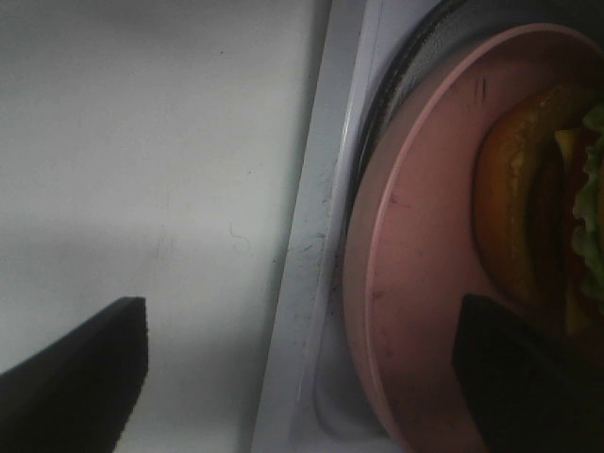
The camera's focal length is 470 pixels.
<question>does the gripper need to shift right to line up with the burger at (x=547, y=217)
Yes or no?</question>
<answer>Yes.</answer>
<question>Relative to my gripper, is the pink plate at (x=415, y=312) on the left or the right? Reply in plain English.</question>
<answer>In the photo, the pink plate at (x=415, y=312) is found to the right of the gripper.</answer>
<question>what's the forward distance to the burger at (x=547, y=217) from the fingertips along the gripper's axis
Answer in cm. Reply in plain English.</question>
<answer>The forward offset of the burger at (x=547, y=217) from the gripper's fingertips along the gripper's axis is 8.7cm.</answer>
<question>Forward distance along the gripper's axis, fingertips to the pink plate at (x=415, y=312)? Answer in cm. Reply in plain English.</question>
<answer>Along where the gripper points, the separation between its tips and the pink plate at (x=415, y=312) is 8.9cm.</answer>
